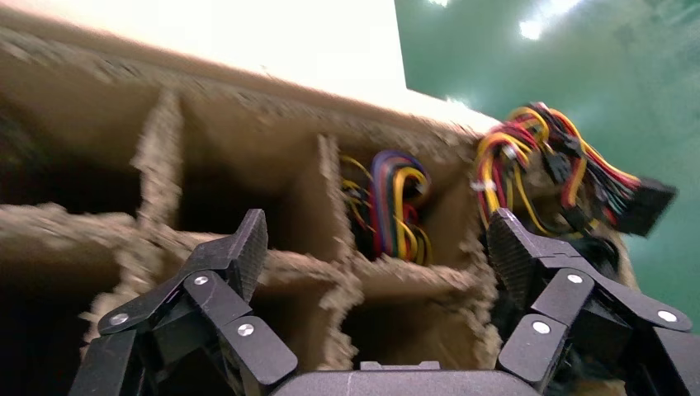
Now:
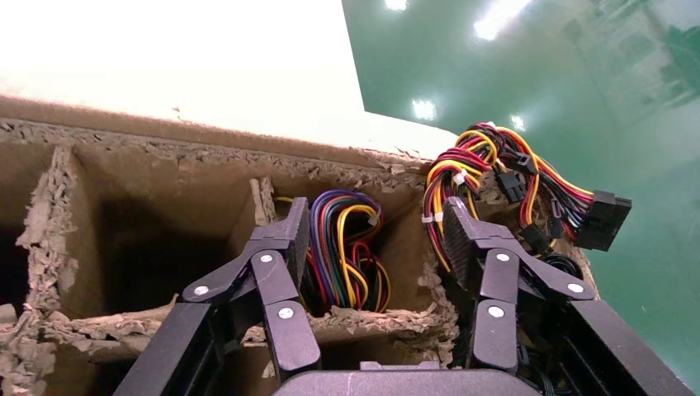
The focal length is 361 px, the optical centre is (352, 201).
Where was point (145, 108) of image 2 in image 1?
[239, 62]
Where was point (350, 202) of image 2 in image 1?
[406, 165]
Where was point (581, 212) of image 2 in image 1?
[624, 197]
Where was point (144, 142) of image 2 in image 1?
[235, 92]
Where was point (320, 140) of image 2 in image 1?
[385, 106]
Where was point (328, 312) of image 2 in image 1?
[380, 258]
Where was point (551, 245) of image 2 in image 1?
[590, 224]
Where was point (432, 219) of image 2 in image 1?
[482, 187]
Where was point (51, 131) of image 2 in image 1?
[164, 75]
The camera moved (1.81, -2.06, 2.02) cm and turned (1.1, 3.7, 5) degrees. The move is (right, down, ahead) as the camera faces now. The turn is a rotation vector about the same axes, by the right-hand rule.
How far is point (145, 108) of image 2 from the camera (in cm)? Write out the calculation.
In image 1: (239, 62)
Lens distortion: small
With the camera's turn undone = (239, 62) rotated by (-1.1, -3.7, -5) degrees = (202, 78)
Shift in x = 202 - 145 = 57 px
Pixels from centre = 202 - 352 = -150 px
Depth = (focal length · move right - pixels from centre · move ahead) / shift = (361 · 1.81 - (-150) · 2.02) / 57 = (653.41 - (-303)) / 57 = 956.41 / 57 = 16.8 cm
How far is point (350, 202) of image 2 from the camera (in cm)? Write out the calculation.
In image 1: (406, 165)
Lens distortion: small
With the camera's turn undone = (406, 165) rotated by (-1.1, -3.7, -5) degrees = (379, 169)
Shift in y = 169 - 202 = -33 px
Pixels from centre = 169 - 201 = -32 px
Depth = (focal length · move down - pixels from centre · move ahead) / shift = (361 · (-2.06) - (-32) · 2.02) / (-33) = (-743.66 - (-64.64)) / (-33) = -679.02 / (-33) = 20.6 cm
